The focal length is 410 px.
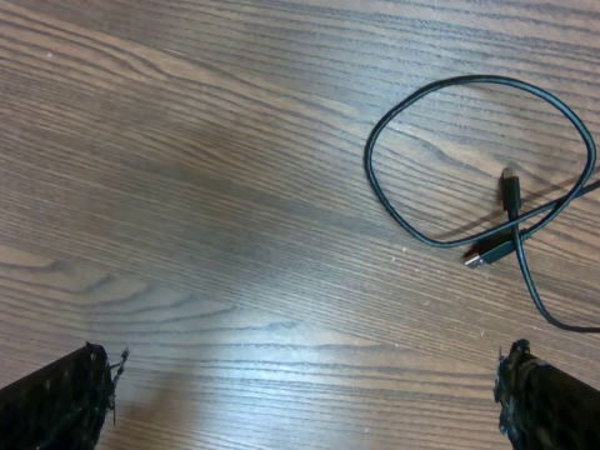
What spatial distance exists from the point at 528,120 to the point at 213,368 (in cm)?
29.9

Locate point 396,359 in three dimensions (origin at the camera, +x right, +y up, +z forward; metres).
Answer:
(0.078, -0.109, 0.325)

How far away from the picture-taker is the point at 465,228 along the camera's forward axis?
0.297 meters

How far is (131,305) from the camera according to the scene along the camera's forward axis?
0.311m

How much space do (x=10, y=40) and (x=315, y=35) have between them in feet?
0.638

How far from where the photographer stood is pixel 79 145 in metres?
0.279

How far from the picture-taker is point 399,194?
290mm

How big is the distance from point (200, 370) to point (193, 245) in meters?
0.105

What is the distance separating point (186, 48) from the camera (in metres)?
0.264

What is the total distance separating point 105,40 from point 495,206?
0.949ft

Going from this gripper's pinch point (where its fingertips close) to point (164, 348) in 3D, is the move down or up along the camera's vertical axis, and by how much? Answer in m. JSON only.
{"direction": "down", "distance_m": 0.063}

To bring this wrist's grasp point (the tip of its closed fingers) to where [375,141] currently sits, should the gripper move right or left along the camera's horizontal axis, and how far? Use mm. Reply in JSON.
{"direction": "right", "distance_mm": 50}

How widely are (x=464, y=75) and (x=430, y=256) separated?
129mm

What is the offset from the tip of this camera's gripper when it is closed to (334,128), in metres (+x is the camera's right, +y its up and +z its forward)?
(0.022, 0.100, 0.182)

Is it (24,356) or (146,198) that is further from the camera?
(24,356)

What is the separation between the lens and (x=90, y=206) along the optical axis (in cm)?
29.0

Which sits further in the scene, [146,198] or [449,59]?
[146,198]

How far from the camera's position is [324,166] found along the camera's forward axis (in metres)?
0.284

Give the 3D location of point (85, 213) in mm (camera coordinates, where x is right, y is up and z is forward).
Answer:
(-152, 8, 292)

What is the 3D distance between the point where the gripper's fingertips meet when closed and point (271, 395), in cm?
26.1

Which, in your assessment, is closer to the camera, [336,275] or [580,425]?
[580,425]

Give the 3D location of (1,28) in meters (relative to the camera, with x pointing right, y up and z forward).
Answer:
(-0.188, 0.124, 0.260)

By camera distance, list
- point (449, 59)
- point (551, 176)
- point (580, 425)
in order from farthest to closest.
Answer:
point (551, 176)
point (449, 59)
point (580, 425)

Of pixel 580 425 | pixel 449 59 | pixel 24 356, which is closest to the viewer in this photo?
pixel 580 425

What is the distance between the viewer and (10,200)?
28.9 cm

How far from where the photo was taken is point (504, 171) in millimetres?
286

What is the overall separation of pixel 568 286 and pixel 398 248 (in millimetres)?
141
